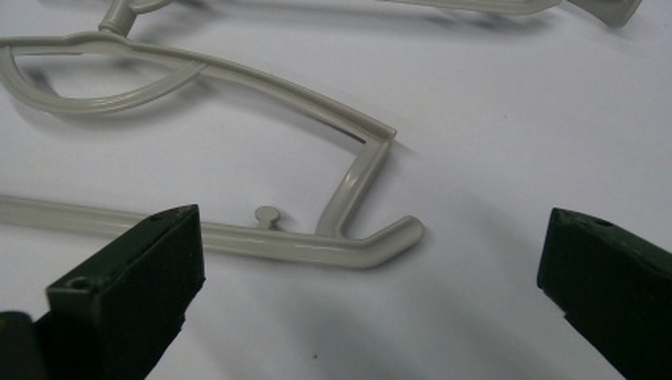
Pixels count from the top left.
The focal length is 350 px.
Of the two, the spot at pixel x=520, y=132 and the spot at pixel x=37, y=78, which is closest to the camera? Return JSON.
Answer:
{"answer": "spot at pixel x=520, y=132"}
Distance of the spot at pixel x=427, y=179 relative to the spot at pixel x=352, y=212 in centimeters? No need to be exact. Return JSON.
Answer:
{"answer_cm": 4}
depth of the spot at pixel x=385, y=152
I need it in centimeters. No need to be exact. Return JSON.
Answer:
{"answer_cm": 16}
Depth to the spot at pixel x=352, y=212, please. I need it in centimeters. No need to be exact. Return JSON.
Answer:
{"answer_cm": 14}
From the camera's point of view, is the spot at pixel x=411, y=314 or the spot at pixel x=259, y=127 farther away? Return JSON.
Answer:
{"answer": "spot at pixel x=259, y=127"}
